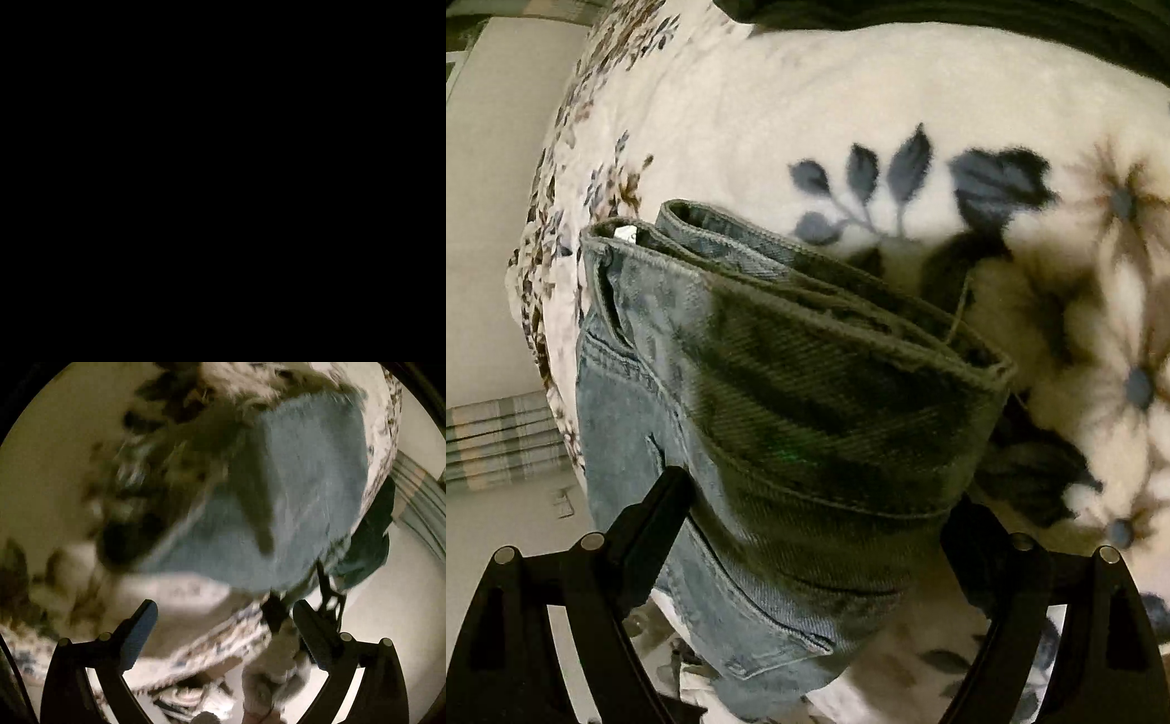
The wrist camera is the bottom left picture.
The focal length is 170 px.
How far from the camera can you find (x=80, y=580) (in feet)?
0.461

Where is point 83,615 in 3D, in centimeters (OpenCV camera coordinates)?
(-19.1, 8.9, 16.4)

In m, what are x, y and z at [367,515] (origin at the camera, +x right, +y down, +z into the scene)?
(1.119, -0.274, 0.951)

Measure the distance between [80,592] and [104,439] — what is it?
167 millimetres

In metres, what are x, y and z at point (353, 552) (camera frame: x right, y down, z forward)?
(1.028, 0.022, 1.065)

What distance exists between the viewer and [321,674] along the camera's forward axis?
4.526 feet

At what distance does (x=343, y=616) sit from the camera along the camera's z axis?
4.756 feet

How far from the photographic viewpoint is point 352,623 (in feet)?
4.490

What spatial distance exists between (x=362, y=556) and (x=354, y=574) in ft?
0.733

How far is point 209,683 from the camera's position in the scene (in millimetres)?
1498

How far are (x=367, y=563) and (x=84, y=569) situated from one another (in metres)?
1.891

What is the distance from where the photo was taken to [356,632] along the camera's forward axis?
1.317 meters

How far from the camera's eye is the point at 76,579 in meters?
0.137

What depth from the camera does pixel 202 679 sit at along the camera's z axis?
61.55 inches

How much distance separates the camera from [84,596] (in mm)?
153
